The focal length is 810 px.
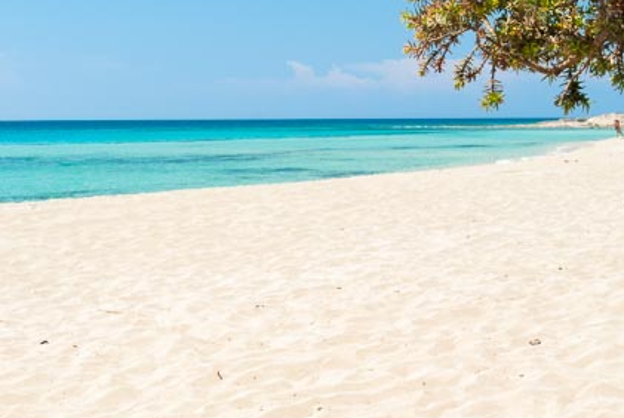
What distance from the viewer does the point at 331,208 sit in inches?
586

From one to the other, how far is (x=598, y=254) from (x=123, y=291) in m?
5.26

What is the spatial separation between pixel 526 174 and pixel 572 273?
1385 cm

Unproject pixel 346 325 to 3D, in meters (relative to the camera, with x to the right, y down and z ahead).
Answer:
(0.28, 0.97, 6.73)

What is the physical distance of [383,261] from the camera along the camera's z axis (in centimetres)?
934

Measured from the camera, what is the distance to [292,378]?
5.50m

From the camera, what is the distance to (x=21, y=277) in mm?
8846

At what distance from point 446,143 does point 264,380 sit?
179 feet

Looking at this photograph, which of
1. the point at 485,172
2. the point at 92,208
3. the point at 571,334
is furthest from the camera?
the point at 485,172

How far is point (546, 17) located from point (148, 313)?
5.20m

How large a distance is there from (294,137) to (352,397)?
7587cm

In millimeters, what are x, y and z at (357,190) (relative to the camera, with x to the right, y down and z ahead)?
(994, -384, 18376)

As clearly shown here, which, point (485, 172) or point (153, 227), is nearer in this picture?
point (153, 227)

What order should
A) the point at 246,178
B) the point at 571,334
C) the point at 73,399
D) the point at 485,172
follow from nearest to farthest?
the point at 73,399 → the point at 571,334 → the point at 485,172 → the point at 246,178

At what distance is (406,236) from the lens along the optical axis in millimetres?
11129

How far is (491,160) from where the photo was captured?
36088 millimetres

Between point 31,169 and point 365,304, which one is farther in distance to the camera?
point 31,169

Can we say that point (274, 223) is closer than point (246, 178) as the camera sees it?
Yes

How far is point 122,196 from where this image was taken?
770 inches

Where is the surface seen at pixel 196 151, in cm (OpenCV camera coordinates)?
(-743, -359, 5203)

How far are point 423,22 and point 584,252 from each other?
7.05 meters

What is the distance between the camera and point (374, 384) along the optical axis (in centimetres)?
534

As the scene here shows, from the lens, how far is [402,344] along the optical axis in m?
6.14
